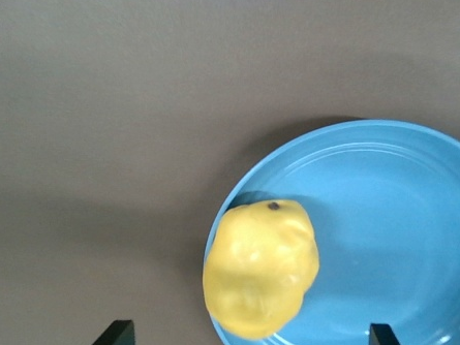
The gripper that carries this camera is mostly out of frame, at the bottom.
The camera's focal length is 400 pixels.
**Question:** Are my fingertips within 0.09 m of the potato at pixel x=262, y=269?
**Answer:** Yes.

